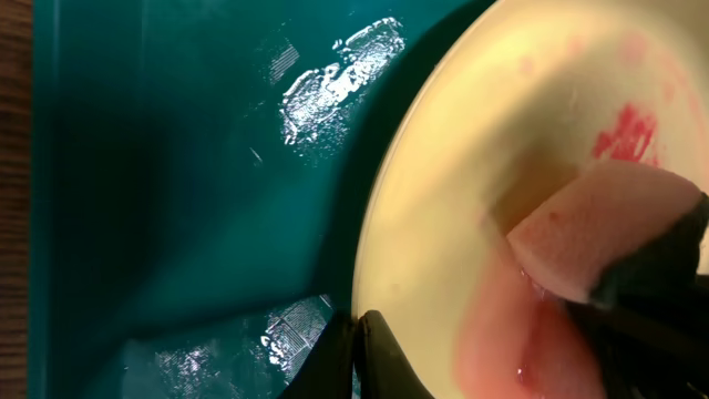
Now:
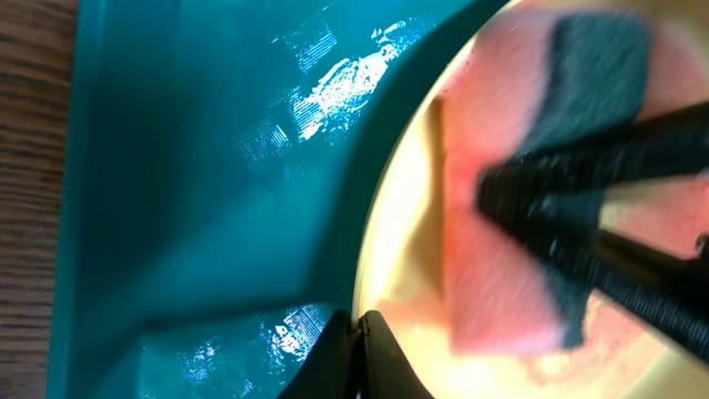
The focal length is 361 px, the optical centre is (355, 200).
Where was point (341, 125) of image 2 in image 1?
[309, 136]
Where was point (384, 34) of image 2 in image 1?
[346, 45]
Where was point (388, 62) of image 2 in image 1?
[351, 73]
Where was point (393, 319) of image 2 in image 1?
hidden
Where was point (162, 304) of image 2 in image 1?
[140, 324]
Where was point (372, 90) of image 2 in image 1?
[338, 101]
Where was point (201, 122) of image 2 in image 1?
[167, 143]
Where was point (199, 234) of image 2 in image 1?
[173, 253]
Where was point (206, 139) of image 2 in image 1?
[174, 159]
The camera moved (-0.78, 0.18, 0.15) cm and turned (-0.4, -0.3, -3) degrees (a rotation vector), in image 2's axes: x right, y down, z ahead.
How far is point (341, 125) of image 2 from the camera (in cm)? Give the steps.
Match in image 1: (309, 136)
Lens distortion: small
Without the rotation = (309, 136) rotated by (0.4, 0.3, 3) degrees = (314, 131)
Disparity in x = 314 − 341 = -27 px
Pixels from centre = 314 − 355 = -41 px
Depth = (focal length × move right − pixels from centre × move ahead) ÷ disparity = (361 × (-0.78) − (-41) × 0.15) ÷ (-27) = (-281.58 − (-6.15)) ÷ (-27) = -275.43 ÷ (-27) = 10.2 cm
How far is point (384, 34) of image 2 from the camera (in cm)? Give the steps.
Match in image 1: (346, 45)
Lens distortion: small
Without the rotation = (346, 45) rotated by (0.4, 0.3, 3) degrees = (356, 42)
Disparity in x = 356 − 384 = -28 px
Pixels from centre = 356 − 355 = 1 px
Depth = (focal length × move right − pixels from centre × move ahead) ÷ disparity = (361 × (-0.78) − 1 × 0.15) ÷ (-28) = (-281.58 − 0.15) ÷ (-28) = -281.73 ÷ (-28) = 10.1 cm
